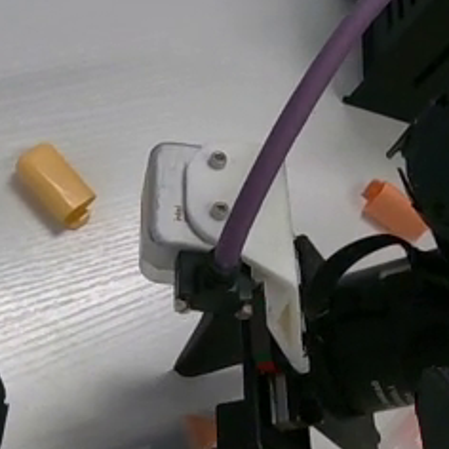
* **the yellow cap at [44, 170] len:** 46 millimetres
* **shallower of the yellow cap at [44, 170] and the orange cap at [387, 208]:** the yellow cap
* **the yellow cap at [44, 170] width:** 23 millimetres
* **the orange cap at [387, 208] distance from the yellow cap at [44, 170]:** 211 millimetres
